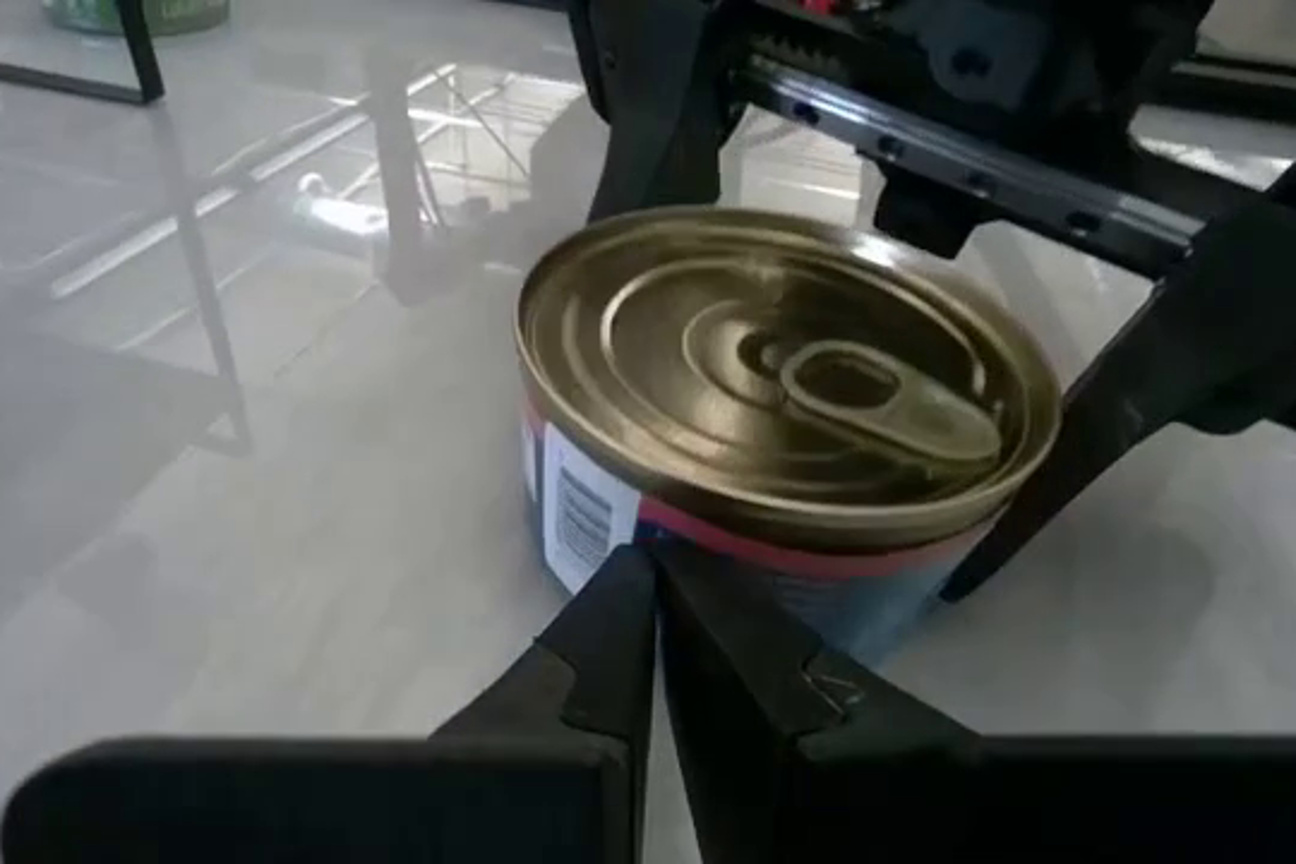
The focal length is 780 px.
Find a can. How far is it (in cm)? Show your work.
Position in the image: (790, 411)
Endpoints: (521, 365), (1021, 482)
Size in the image = sqrt((1021 - 521)^2 + (482 - 365)^2) = 514 px
Real size: about 6.9 cm
Depth = focal length * real size / size in the image = 780 * 6.9 / 514 = 10.5 cm
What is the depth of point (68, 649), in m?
0.12
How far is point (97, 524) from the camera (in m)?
0.14
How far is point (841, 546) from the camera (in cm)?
9.9
